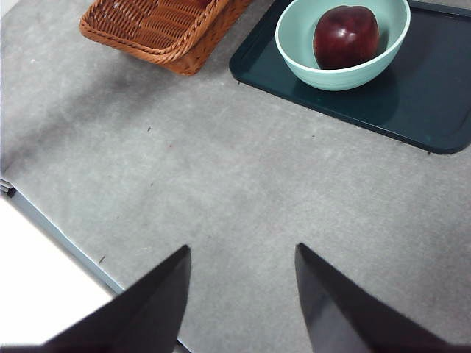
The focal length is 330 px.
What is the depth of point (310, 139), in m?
0.335
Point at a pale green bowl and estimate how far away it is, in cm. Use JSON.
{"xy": [324, 76], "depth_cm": 29.7}
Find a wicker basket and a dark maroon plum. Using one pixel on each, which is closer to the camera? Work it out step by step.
Wicker basket: pixel (158, 33), depth ≈ 46.3 cm
Dark maroon plum: pixel (346, 34), depth ≈ 30.3 cm
Compare the depths: 30.3 < 46.3
Answer: dark maroon plum
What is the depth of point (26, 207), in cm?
40.9
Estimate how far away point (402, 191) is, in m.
0.286
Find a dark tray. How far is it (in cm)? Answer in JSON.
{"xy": [427, 95], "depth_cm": 31.3}
